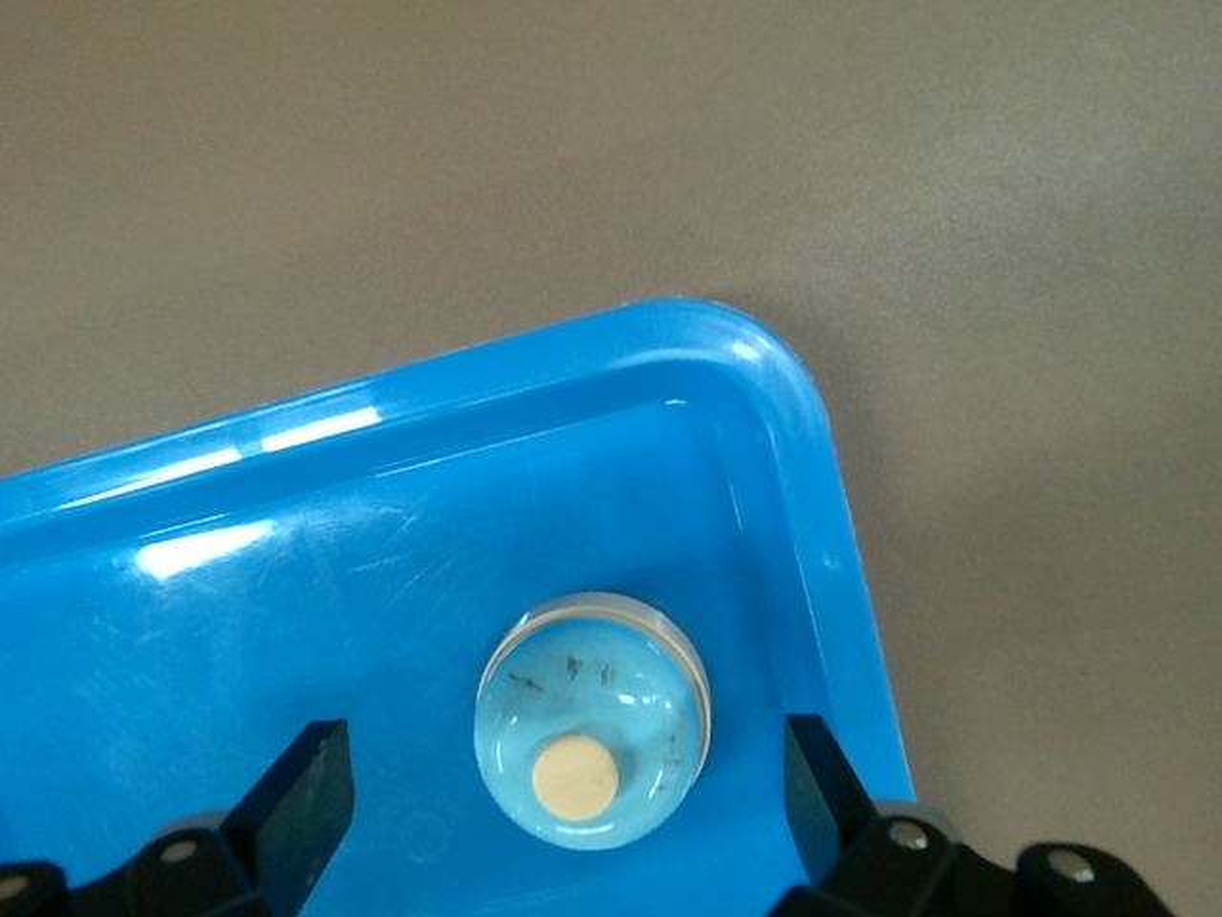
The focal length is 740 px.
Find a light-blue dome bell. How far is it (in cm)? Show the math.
Pixel: (592, 717)
Opposite edges: (592, 593), (592, 851)
Span in the image = 851 - 593 = 258 px
True span ≈ 6.4 cm
Distance from the camera = focal length * true span / span in the image = 740 * 6.4 / 258 = 18.4 cm
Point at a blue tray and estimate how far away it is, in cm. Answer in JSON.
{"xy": [382, 533], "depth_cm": 21.3}
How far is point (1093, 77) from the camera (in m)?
0.18
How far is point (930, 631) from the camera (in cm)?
20.2
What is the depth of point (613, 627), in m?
0.19
